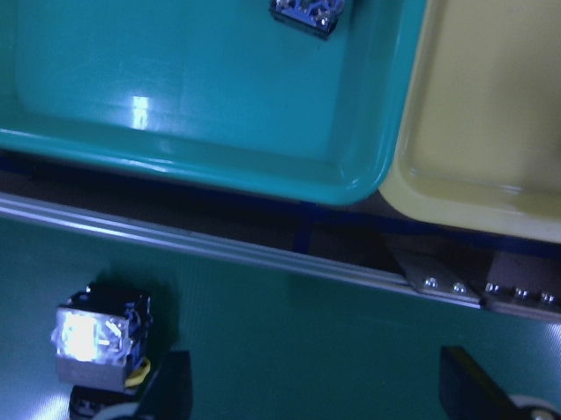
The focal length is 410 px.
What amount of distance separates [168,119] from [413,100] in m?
0.146

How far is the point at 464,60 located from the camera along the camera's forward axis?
23.5 centimetres

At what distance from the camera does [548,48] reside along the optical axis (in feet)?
0.756

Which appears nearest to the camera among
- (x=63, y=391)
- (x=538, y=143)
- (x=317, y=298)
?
(x=317, y=298)

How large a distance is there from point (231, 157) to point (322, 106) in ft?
0.201

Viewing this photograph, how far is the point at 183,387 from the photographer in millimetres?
134

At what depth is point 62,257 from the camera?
0.669ft

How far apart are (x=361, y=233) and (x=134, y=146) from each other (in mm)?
149

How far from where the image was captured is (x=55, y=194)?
0.267 m

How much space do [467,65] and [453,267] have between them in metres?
0.125

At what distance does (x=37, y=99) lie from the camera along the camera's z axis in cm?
25.2

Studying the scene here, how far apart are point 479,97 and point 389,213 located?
0.086m

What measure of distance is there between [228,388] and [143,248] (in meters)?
0.086

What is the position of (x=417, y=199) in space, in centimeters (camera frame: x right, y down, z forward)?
(7.7, -0.6, 22.9)

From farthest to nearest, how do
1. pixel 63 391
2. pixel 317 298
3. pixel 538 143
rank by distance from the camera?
pixel 538 143
pixel 63 391
pixel 317 298

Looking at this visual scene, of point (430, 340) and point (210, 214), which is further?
point (210, 214)

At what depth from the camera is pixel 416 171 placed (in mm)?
249

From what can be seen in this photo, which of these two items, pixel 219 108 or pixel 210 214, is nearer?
pixel 219 108

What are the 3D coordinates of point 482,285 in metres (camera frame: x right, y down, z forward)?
(0.105, 0.039, 0.212)

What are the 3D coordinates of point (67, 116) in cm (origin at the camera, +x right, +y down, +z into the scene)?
(-13.1, -5.8, 25.3)

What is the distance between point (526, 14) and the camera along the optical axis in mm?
227

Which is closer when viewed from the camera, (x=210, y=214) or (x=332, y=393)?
(x=332, y=393)

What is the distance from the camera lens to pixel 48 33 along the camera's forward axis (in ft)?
0.794
